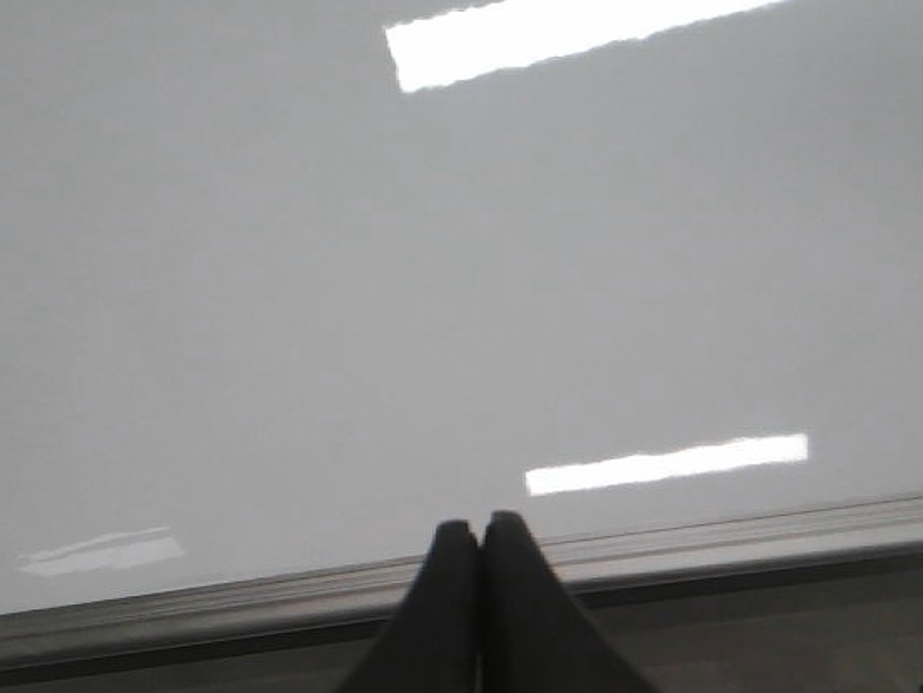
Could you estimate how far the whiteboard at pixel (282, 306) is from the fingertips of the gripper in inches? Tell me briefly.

Close to 9.9 inches.

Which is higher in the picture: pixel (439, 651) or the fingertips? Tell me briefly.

The fingertips are higher in the picture.

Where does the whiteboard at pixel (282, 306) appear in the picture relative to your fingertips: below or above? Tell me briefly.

In the picture, the whiteboard at pixel (282, 306) is above the fingertips.

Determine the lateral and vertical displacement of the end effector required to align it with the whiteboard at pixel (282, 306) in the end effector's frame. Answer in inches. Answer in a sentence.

It's 3.3 inches left and 1.3 inches down.

